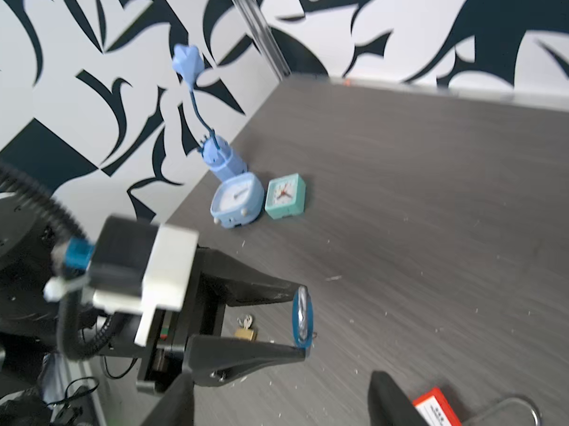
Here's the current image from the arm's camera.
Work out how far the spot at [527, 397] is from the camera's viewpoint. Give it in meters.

Roughly 0.285 meters

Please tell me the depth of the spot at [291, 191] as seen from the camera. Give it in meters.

Roughly 0.530 meters

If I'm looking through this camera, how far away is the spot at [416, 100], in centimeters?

Roughly 54.0 centimeters

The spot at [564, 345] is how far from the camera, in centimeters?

Roughly 29.1 centimeters

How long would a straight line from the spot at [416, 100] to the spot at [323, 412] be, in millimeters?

Roughly 468 millimeters

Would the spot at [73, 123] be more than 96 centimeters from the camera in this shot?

Nope

